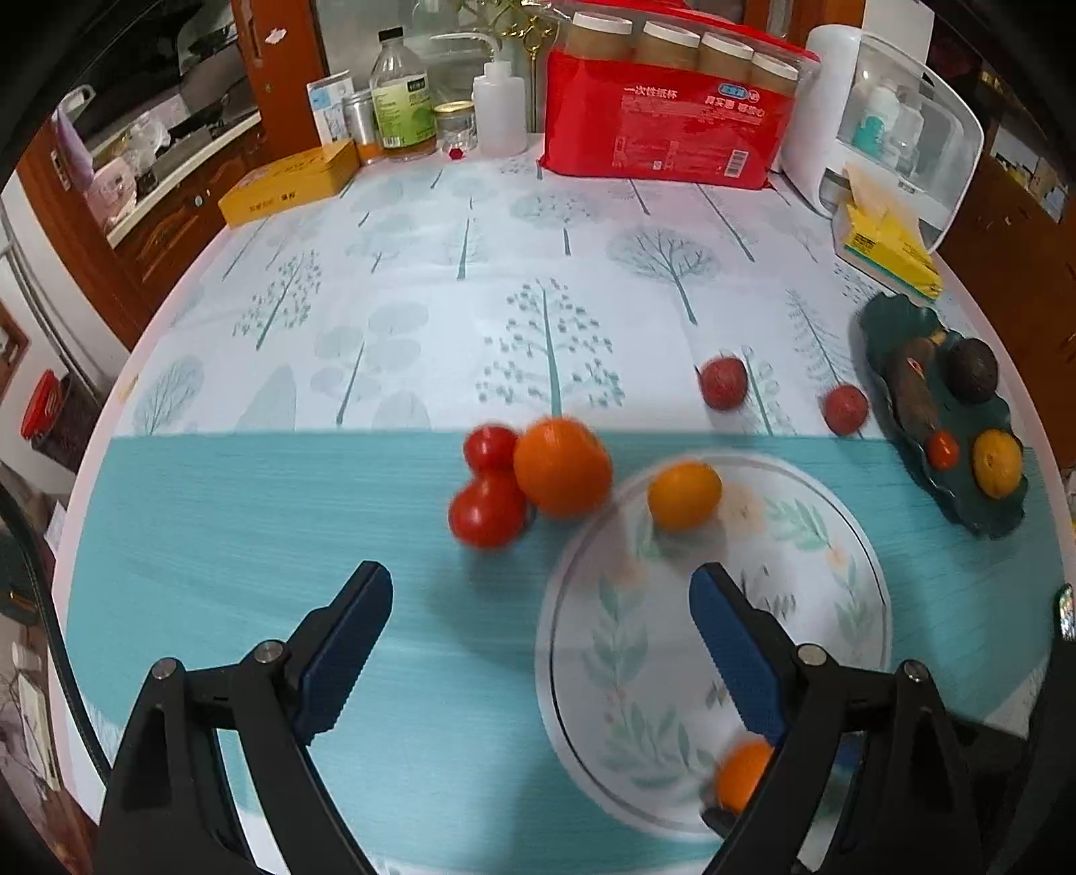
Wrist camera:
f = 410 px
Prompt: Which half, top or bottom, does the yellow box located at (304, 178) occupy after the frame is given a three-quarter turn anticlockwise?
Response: Top.

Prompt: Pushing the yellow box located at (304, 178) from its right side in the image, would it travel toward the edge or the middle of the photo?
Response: The edge.

